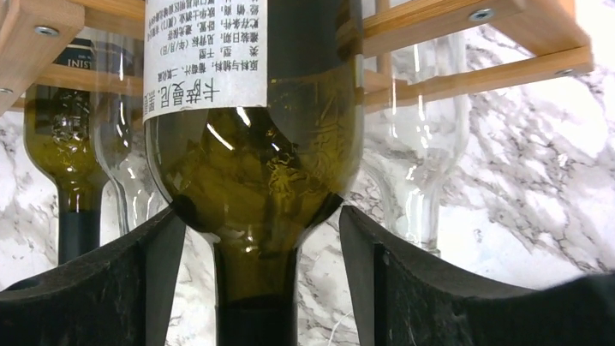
What lateral direction should the gripper take to approach the white label at (205, 50)? Format: JSON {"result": "left"}
With respect to the bottle at (253, 44), what is the relative position of the white label at (205, 50) along the camera's left/right, up/down and forward/back axes? In millimetres, please. Positive means right and up and forward. Format: JSON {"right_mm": -12, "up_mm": -1, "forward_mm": 1}
